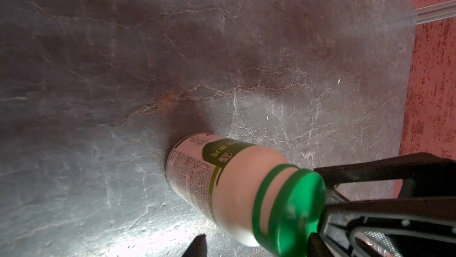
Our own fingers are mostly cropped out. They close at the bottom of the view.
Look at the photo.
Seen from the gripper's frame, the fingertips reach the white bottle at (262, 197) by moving 0.3 centimeters right, 2.2 centimeters up and 0.7 centimeters forward.
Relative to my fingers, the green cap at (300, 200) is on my right.
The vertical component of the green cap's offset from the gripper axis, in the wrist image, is 2.2 centimeters up.
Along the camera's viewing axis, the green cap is 8.8 centimeters out.
